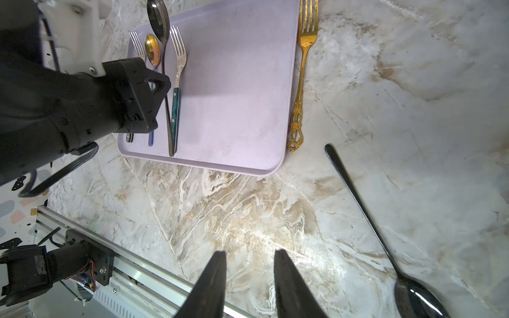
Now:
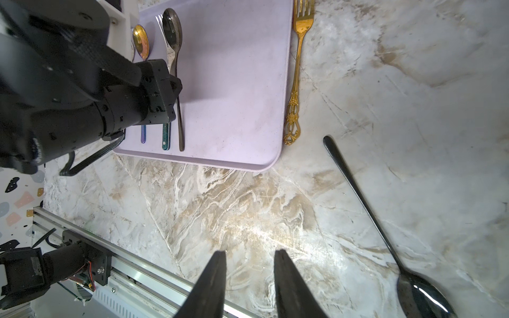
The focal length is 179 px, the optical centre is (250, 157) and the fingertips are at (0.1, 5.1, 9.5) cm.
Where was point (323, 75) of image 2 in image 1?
[326, 87]
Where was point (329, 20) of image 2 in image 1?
[332, 36]
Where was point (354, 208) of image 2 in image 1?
[353, 214]
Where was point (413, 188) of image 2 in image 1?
[410, 196]
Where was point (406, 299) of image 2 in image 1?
[403, 303]
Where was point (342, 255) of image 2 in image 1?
[341, 259]
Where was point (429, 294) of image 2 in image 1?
[425, 299]
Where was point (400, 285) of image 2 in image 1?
[397, 290]
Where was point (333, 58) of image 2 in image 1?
[335, 71]
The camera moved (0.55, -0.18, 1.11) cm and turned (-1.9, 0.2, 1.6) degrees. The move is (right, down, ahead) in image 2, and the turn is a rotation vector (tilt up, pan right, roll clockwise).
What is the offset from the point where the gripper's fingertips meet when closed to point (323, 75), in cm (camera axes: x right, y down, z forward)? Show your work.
Same point in image 1: (326, 87)
Lens distortion: small
With the camera's turn undone = (326, 87) rotated by (1.9, -0.2, -1.6) degrees = (324, 78)
Disparity in y = 78 - 75 = 3 px, too small to triangulate
Estimated depth ≈ 22.4 cm
Right of the camera ≈ 9.2 cm
Down from the camera ≈ -9.7 cm
From the fingertips = (right, down, depth) - fingertips = (9.2, -9.7, 22.4) - (0.1, 5.1, 9.5) = (9.1, -14.8, 12.9) cm
Between the fingers? no
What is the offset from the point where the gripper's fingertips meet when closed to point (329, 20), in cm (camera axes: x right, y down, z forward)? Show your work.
Same point in image 1: (332, 36)
Lens distortion: small
With the camera's turn undone = (332, 36) rotated by (1.9, -0.2, -1.6) degrees = (330, 25)
Disparity in y = 25 - 20 = 5 px, too small to triangulate
Estimated depth ≈ 22.3 cm
Right of the camera ≈ 9.9 cm
Down from the camera ≈ -16.1 cm
From the fingertips = (right, down, depth) - fingertips = (9.9, -16.1, 22.3) - (0.1, 5.1, 9.5) = (9.8, -21.2, 12.8) cm
Between the fingers? no
